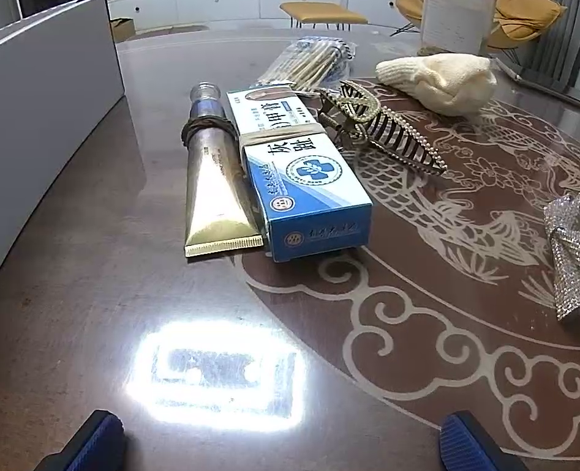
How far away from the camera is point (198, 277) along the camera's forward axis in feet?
0.50

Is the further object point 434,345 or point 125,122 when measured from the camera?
point 125,122

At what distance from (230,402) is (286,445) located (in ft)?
0.08

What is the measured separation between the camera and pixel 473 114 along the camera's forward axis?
0.950 feet

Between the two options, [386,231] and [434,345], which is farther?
[386,231]

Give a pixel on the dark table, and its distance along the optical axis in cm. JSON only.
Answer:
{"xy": [57, 263], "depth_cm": 15.7}

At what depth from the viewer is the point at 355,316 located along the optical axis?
13.8cm

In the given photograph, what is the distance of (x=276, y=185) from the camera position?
5.93 inches

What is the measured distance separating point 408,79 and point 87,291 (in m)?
0.27

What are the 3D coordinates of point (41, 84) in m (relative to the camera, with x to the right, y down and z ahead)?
(-0.147, -0.100, 0.181)

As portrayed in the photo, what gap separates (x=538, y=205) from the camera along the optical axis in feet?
0.66

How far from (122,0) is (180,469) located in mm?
3435

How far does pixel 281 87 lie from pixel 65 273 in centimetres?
16.8

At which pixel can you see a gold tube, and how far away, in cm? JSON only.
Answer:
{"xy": [216, 189], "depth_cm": 17.3}

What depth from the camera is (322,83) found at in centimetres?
28.9

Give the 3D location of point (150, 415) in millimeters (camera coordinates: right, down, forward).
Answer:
(-46, 58, 108)

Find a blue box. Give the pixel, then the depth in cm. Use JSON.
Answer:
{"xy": [308, 183], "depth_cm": 15.1}

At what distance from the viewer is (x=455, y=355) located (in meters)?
0.13

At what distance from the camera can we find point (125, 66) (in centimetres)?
38.0

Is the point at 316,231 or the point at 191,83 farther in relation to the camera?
the point at 191,83
